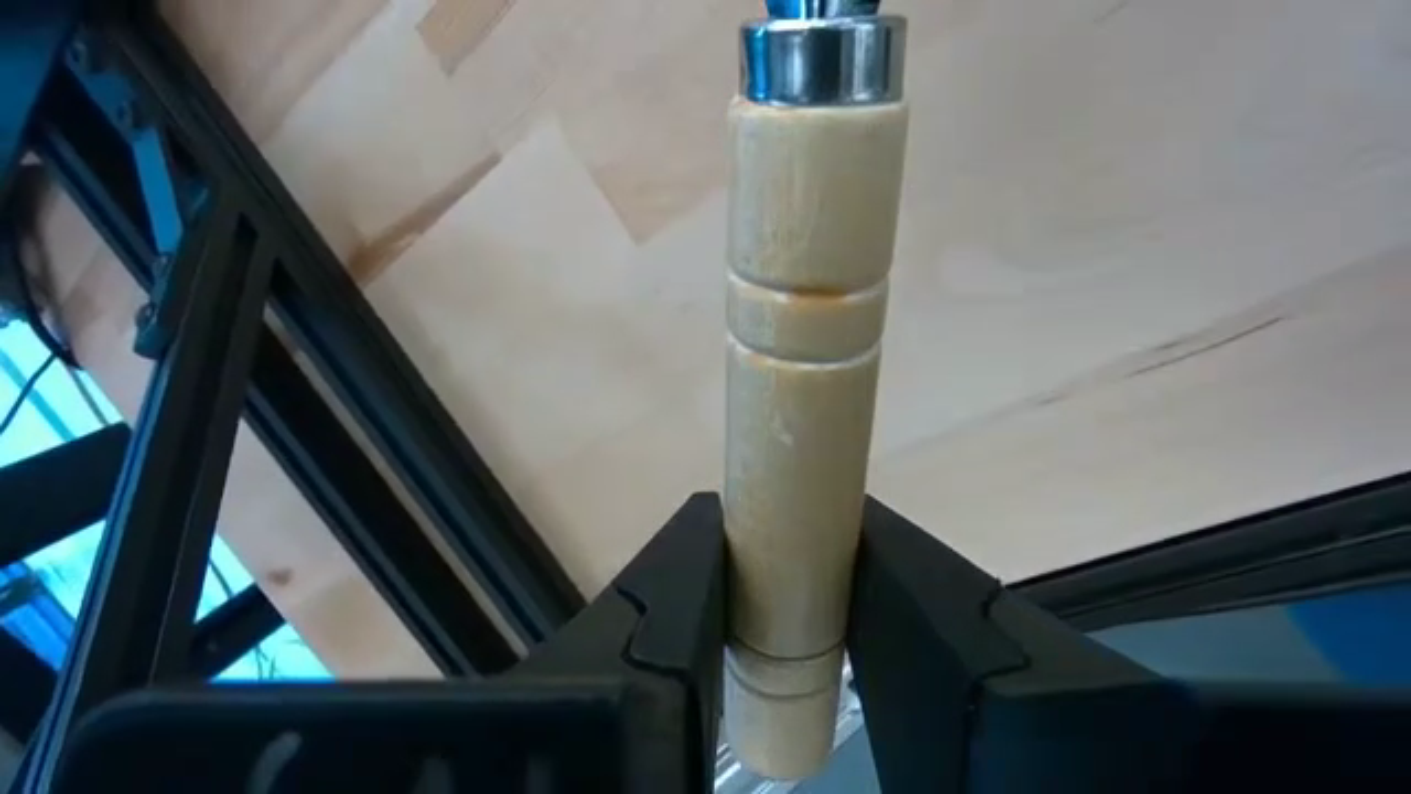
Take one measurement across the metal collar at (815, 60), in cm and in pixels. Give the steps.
Actual span ≈ 1.5 cm
Opposite edges: (741, 60), (902, 60)
Apparent span = 902 - 741 = 161 px
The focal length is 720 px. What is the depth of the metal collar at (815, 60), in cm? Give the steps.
Depth = focal length · actual span / apparent span = 720 · 1.5 / 161 = 6.7 cm
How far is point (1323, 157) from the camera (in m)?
0.143
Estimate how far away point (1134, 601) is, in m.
0.197
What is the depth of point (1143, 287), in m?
0.164
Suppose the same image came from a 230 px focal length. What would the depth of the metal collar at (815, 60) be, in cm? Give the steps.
Depth = focal length · actual span / apparent span = 230 · 1.5 / 161 = 2.1 cm
